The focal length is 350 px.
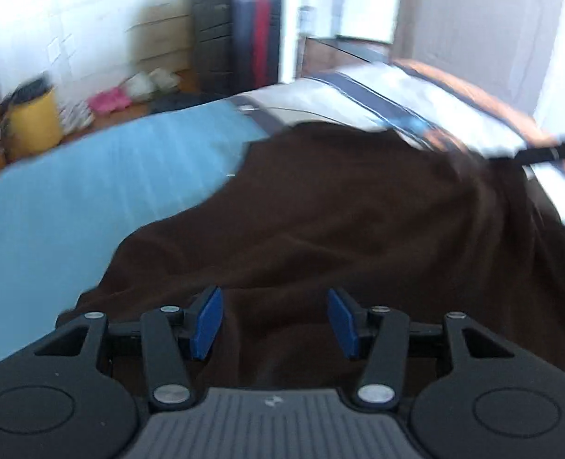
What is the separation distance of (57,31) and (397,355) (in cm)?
174.1

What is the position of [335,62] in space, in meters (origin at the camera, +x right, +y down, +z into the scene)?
(0.352, -1.078, 2.046)

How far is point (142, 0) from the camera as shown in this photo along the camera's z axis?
1.33 m

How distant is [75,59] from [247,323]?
167.6cm

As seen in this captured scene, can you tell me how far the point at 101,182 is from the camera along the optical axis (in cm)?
32.6

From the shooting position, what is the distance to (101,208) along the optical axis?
0.978 feet

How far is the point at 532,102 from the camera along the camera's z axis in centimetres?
116.4

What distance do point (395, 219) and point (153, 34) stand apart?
1.75m

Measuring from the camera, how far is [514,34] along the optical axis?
1.09m

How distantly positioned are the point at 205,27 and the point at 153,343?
1277 millimetres

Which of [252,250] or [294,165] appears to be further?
[294,165]

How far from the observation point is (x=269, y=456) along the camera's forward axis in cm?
4.8

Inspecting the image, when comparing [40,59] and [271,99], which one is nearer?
[271,99]

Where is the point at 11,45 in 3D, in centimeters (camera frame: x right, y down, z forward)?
(-117.9, -79.6, 100.3)

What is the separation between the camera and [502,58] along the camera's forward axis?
1205 millimetres

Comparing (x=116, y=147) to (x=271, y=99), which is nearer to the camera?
(x=116, y=147)

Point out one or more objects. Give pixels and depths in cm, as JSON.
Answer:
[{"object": "yellow bin", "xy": [34, 120], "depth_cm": 101.4}, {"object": "dark brown garment", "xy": [359, 222], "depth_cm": 26.5}]

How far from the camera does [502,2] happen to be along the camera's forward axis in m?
1.06
